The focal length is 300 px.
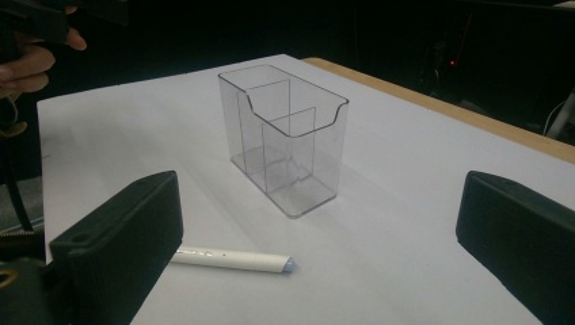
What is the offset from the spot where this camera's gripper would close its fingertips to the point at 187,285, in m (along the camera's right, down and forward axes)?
(-0.081, 0.082, 0.100)

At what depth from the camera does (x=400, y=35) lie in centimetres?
186.0

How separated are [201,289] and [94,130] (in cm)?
31.1

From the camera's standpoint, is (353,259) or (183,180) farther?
(183,180)

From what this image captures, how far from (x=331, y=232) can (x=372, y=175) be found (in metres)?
0.10

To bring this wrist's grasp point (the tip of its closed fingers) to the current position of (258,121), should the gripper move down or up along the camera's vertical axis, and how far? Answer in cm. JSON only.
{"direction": "up", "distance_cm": 4.1}

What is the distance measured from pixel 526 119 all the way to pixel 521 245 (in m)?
2.10

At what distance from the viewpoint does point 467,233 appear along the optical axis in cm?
8.1

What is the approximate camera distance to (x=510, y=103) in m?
1.75

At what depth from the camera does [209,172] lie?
12.90 inches

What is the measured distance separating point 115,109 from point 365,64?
5.653 ft

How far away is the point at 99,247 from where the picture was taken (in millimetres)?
54

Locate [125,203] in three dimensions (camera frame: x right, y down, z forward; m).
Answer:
(-0.037, 0.010, 0.067)

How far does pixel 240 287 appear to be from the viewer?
21.1 cm

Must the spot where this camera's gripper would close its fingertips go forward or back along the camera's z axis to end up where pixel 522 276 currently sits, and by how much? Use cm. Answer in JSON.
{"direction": "back", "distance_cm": 4.5}

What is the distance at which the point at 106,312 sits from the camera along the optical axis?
55mm

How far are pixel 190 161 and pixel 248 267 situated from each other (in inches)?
6.74

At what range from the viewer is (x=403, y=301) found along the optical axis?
20.5cm

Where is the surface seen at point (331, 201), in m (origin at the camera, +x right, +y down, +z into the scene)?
(0.044, 0.038, 0.292)

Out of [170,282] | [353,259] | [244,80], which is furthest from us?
[244,80]

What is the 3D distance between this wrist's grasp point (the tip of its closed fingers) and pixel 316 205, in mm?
175

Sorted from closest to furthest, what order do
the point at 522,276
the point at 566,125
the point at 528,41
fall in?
1. the point at 522,276
2. the point at 566,125
3. the point at 528,41

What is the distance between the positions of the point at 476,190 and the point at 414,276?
0.556ft

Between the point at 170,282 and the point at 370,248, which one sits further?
the point at 370,248

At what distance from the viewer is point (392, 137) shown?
399mm

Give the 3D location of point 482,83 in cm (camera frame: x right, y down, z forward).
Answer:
(126.8, -51.4, 190.3)

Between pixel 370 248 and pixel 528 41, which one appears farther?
pixel 528 41
